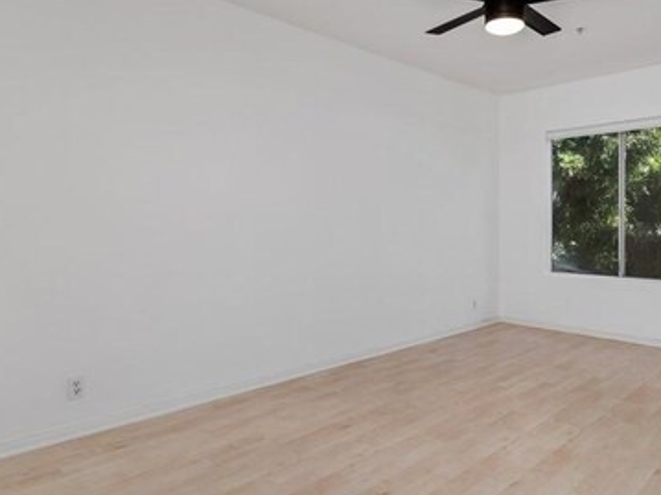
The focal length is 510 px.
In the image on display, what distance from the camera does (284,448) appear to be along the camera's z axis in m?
2.79

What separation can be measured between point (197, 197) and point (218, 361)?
109 cm

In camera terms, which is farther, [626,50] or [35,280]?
[626,50]

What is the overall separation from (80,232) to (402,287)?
2.65 meters

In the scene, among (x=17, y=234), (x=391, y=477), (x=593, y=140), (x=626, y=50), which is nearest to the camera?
(x=391, y=477)

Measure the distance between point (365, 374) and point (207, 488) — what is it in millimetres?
1765

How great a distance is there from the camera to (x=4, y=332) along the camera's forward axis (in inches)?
114

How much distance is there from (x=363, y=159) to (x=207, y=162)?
140 centimetres

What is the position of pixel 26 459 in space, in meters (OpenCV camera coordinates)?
(-1.44, 1.03, 2.86)

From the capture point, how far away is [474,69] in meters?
4.70

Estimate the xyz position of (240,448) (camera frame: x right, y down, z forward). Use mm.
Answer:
(-435, 1031, 2820)

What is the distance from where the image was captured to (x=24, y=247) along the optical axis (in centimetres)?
294

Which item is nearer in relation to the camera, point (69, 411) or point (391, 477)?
point (391, 477)

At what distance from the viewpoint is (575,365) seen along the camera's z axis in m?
3.90

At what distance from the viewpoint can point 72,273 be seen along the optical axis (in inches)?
121

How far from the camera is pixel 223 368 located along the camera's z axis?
3652 millimetres

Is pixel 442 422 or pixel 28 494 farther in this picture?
pixel 442 422

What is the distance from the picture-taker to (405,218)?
4.76 metres

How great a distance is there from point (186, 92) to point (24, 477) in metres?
2.22

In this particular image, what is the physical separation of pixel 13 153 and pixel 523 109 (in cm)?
460

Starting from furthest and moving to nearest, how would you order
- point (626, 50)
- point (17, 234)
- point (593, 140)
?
point (593, 140)
point (626, 50)
point (17, 234)

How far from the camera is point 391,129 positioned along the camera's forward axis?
15.2 feet

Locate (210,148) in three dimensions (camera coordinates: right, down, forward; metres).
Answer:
(-0.75, -0.66, 3.56)
